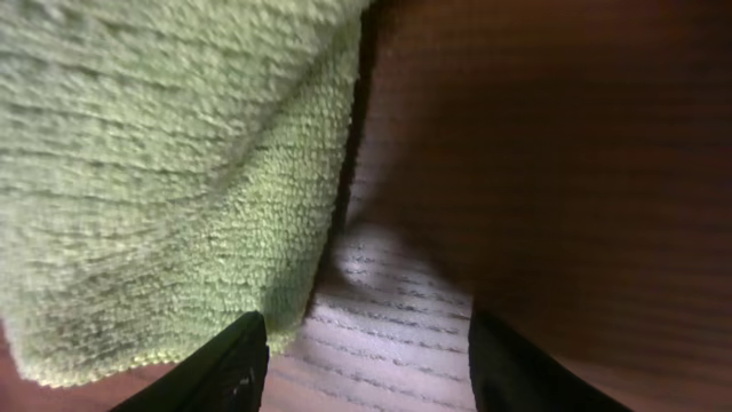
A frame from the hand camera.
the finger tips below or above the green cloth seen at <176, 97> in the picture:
below
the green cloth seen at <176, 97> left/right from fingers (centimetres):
3.7 left
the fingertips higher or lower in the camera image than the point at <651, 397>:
higher
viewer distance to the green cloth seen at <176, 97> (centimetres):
7.3
